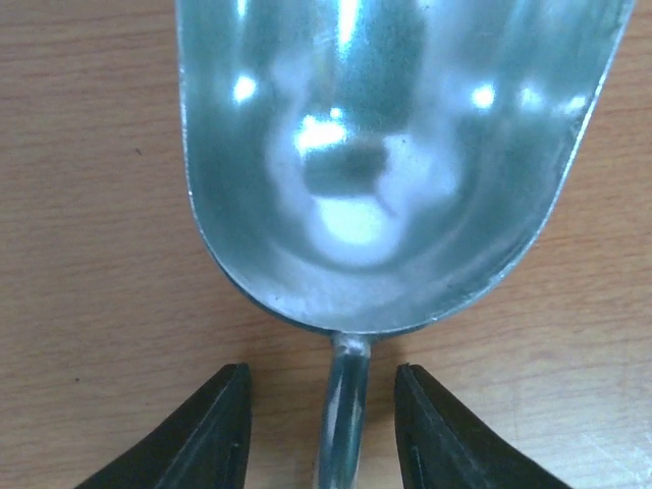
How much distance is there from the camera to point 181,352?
98 millimetres

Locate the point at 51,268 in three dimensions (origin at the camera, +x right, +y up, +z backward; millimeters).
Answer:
(-66, -5, -97)

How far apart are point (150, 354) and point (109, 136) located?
54mm

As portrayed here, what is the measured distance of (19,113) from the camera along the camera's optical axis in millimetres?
95

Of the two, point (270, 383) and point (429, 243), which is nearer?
point (429, 243)

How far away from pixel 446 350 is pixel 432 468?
3.2 centimetres

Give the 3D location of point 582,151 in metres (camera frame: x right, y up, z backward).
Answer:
(0.064, 0.023, -0.097)

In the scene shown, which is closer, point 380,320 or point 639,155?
point 380,320

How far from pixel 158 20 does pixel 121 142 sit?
0.100 ft

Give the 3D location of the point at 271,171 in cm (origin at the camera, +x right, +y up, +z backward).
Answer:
(-1.0, 1.4, -7.7)

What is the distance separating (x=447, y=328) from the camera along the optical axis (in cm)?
9.8

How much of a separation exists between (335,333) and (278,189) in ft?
0.096

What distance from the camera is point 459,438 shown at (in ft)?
0.195

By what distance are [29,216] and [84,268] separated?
0.72 inches

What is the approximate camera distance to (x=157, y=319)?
0.319 feet

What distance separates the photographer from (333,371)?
0.244 feet

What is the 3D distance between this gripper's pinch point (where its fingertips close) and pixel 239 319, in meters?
0.027

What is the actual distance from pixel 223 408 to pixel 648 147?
0.115m

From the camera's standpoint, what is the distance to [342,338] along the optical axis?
0.072 meters

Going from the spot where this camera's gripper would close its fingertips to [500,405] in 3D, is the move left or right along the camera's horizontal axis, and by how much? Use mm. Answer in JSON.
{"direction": "right", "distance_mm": 44}

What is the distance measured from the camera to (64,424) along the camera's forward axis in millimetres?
98

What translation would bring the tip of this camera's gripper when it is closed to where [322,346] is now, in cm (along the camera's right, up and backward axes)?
(-0.1, 1.0, -0.2)

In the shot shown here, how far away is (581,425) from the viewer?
0.324 feet

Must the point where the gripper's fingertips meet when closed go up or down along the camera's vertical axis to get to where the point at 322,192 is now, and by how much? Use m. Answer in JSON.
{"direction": "up", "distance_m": 0.045}

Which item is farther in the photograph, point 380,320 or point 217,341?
point 217,341
